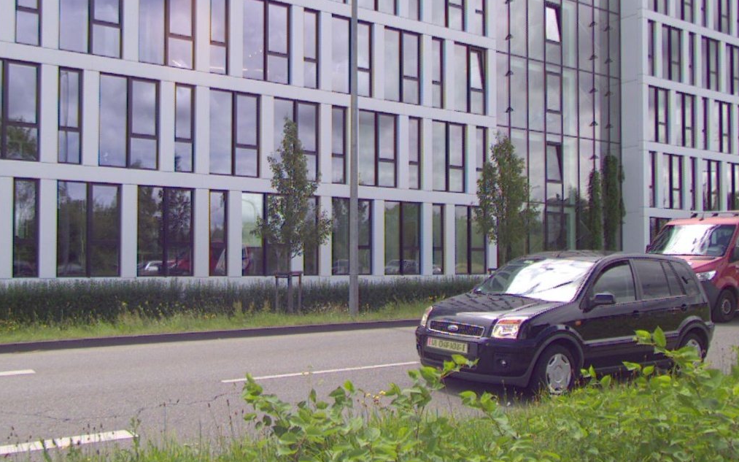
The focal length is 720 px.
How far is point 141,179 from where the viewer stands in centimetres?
2359

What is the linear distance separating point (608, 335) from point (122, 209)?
18221 millimetres

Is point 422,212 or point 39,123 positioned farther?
point 422,212

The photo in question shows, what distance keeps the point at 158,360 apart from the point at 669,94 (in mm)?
41320

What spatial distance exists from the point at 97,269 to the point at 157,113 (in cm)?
550

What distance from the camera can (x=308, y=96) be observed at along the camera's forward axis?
27.7 m

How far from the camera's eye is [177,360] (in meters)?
8.91

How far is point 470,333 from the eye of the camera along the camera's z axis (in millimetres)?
8687

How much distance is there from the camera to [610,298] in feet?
27.8

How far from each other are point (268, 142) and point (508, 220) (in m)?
9.32

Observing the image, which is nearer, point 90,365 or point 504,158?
point 90,365

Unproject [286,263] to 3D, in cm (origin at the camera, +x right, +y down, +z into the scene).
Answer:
(-261, 96, 2226)

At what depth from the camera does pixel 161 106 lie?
23.9 m

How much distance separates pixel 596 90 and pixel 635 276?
121 feet

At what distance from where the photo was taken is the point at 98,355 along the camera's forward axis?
30.4 ft

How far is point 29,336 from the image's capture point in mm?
9951

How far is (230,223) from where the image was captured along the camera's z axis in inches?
1007

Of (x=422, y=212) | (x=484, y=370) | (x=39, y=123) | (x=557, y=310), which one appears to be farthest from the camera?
(x=422, y=212)

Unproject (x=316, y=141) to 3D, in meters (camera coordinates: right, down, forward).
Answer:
(-2.14, -3.34, 28.21)

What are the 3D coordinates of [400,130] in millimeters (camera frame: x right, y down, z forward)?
(1230, -4068, 30919)

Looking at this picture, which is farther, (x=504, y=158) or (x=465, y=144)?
(x=465, y=144)

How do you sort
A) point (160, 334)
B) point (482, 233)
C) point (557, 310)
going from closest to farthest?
1. point (557, 310)
2. point (160, 334)
3. point (482, 233)

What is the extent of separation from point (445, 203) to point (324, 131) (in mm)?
6986
